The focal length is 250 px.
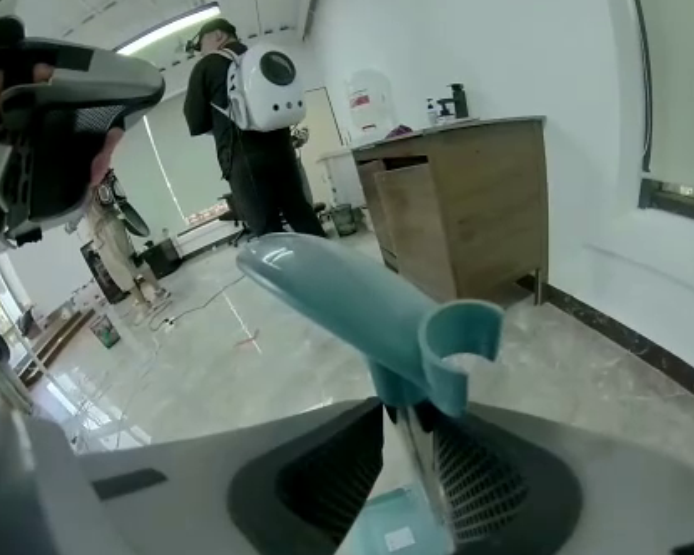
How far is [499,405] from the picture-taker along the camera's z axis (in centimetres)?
63.6

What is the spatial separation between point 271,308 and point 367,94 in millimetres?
1688

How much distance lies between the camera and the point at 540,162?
26.33 inches

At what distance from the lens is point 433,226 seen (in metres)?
0.730

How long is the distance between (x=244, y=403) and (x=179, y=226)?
429.0 cm

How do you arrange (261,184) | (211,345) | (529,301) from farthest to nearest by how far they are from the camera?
(211,345), (261,184), (529,301)

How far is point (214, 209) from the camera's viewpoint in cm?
423.8

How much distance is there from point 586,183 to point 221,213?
477.7 centimetres

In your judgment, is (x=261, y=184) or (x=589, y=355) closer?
(x=589, y=355)

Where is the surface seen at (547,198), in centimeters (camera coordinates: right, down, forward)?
(72.4, -30.6, 72.4)

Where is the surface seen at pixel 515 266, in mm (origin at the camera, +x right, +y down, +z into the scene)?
(613, -43, 791)

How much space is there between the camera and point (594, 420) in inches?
17.41

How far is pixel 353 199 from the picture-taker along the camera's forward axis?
8.764ft

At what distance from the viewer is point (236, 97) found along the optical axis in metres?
1.081

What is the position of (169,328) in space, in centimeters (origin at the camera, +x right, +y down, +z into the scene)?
(-156.5, 42.7, 206.4)

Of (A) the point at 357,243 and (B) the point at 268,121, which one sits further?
(A) the point at 357,243

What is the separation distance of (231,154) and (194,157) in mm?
3480

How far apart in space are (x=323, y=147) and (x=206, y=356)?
325.1 centimetres

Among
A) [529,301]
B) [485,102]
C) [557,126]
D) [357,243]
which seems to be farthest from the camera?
[357,243]

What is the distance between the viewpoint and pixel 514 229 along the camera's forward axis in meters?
0.735

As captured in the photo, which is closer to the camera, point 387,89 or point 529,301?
point 529,301

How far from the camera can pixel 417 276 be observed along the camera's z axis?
39.18 inches

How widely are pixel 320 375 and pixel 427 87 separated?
61.39 inches
